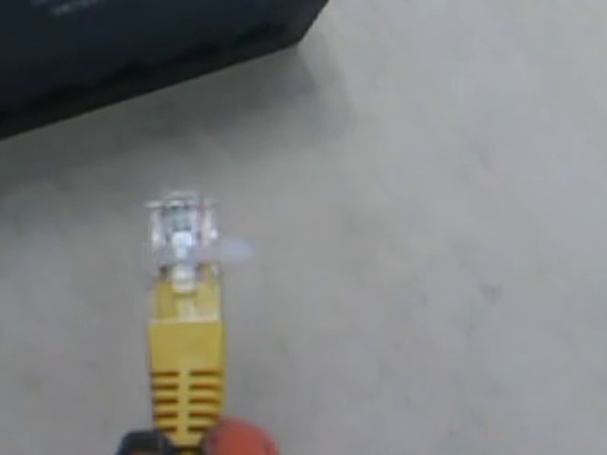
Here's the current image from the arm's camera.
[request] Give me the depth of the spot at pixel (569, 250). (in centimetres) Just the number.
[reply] 19.9
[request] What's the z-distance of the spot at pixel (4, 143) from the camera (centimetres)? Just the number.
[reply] 17.3
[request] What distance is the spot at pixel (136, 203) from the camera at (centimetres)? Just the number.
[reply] 17.7
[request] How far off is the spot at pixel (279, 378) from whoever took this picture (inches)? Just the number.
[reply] 7.0
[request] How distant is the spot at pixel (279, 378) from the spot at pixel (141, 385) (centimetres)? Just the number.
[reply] 2.8
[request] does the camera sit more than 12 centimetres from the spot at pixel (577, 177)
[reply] yes
